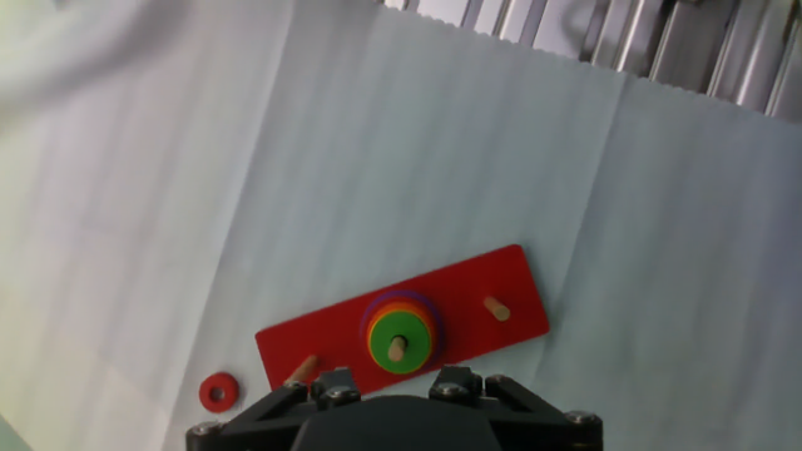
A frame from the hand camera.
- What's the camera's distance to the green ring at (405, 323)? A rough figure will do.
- Approximately 324 millimeters.
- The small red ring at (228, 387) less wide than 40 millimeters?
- Yes.
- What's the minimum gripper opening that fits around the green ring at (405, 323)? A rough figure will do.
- Around 34 millimeters, I'd say.
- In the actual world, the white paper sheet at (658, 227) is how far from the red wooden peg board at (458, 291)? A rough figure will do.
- Looks like 136 millimeters.
